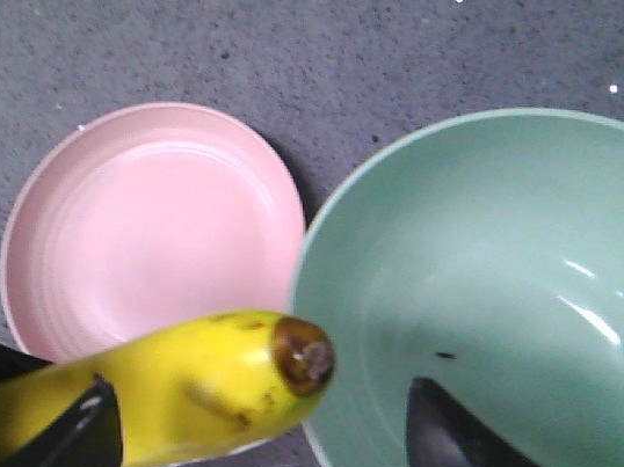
Compared with the jaws, is the banana located at (212, 385) on the left or the right? Left
Is the tool tip left of the green bowl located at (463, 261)? Yes
How far the fingers are from the plate located at (158, 219)? 27.1 cm
Does the TCP fall short of the banana located at (212, 385) after 0.9 cm along its heading? Yes
